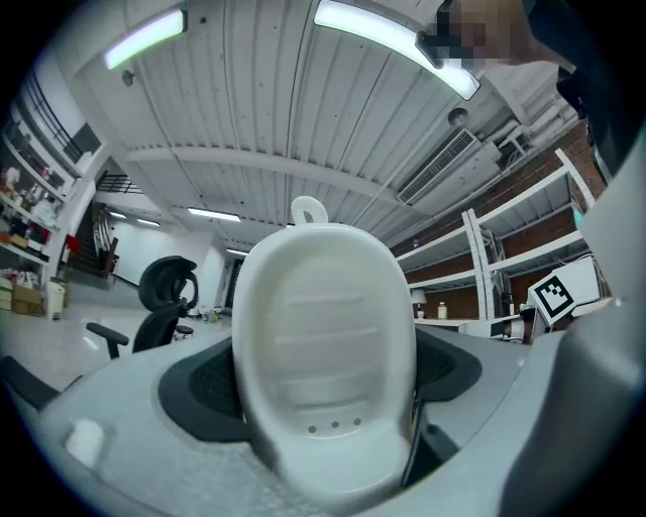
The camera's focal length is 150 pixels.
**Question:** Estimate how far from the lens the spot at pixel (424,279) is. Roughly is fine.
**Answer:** ~7 feet.

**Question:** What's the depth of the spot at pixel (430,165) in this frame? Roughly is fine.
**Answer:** ~4 feet.

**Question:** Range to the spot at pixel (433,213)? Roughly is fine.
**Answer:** ~6 feet.

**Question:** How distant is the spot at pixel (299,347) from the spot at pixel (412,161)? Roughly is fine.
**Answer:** ~7 feet.

